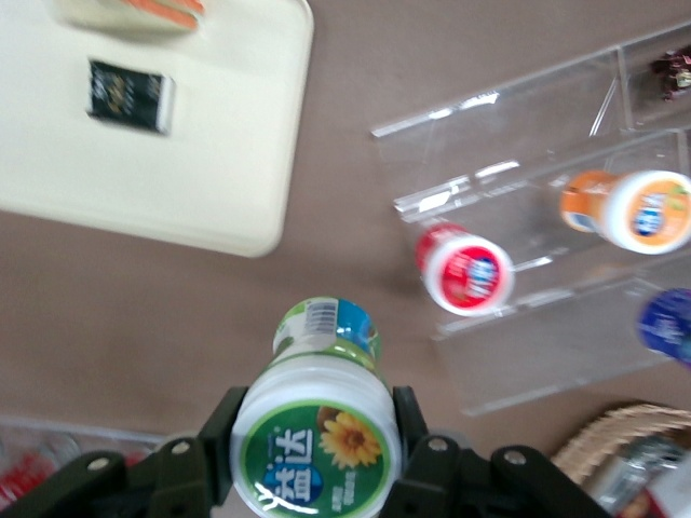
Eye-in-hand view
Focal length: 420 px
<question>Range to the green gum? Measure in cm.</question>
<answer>around 12.4 centimeters</answer>
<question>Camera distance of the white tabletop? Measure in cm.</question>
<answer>not found</answer>
